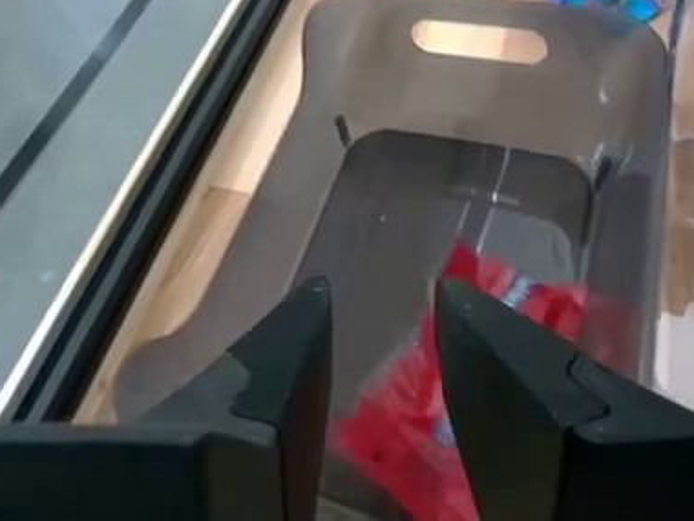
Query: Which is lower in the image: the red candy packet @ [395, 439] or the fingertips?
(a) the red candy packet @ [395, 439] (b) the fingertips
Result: a
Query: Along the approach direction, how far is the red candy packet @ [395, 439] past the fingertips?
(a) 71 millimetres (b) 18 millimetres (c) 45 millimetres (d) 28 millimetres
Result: a
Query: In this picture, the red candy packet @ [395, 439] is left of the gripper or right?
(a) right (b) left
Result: a
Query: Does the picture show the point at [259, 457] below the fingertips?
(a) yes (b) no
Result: a
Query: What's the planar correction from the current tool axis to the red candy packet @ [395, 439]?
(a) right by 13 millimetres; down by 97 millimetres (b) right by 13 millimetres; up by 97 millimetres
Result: a
